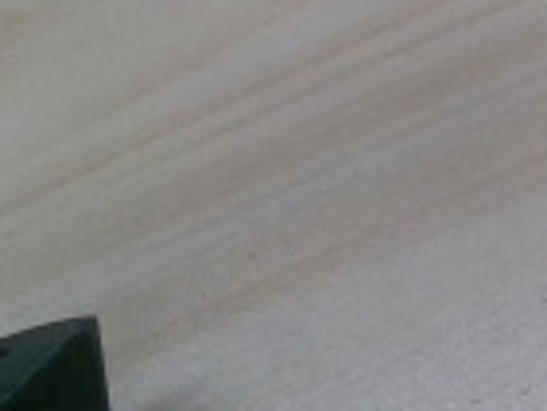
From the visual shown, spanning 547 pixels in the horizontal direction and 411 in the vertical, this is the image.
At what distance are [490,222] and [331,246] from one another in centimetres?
2.8

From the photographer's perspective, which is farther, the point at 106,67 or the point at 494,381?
the point at 106,67

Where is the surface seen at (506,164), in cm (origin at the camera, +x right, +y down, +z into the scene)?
(4.2, -0.8, 15.0)

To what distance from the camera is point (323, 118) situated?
16.2 cm

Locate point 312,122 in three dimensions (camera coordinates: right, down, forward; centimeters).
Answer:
(0.8, -1.5, 16.2)

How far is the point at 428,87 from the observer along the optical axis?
0.162 m

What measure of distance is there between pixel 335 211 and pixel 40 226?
5.3cm

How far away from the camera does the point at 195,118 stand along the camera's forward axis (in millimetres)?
167

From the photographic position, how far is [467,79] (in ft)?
0.528

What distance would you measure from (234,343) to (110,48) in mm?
69

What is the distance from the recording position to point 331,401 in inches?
5.24

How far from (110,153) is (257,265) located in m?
0.038

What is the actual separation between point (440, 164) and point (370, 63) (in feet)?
0.088

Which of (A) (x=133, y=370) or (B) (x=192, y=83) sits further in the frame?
(B) (x=192, y=83)

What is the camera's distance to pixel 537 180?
147 millimetres

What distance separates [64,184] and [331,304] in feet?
0.182

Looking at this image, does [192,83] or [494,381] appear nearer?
[494,381]

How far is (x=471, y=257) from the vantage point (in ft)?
0.465

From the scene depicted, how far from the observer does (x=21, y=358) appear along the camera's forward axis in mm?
88

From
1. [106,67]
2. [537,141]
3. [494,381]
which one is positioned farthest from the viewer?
[106,67]

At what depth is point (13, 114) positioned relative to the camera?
0.572 feet

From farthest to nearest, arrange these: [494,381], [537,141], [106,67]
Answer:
[106,67], [537,141], [494,381]

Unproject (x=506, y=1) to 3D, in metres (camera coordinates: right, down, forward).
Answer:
(0.047, -0.041, 0.169)
